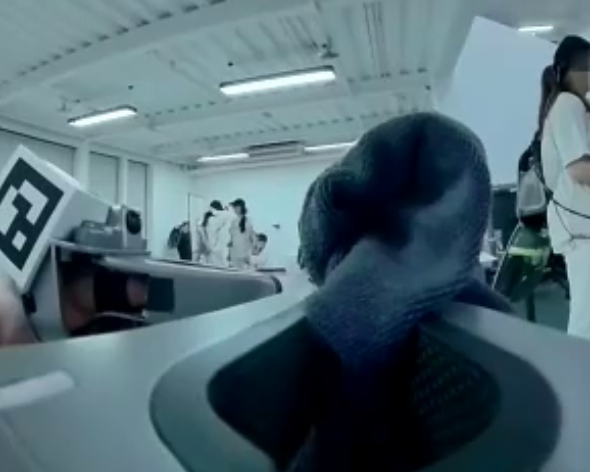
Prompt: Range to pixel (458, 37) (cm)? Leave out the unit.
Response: 199.6

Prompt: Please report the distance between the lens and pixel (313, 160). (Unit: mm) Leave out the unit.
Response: 5474

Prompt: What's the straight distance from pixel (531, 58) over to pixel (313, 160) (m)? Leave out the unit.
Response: 3.970

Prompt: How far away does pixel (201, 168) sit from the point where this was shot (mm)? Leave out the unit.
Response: 6028

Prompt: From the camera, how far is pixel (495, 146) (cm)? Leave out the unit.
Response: 294.8

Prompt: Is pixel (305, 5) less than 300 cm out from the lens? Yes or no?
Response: yes

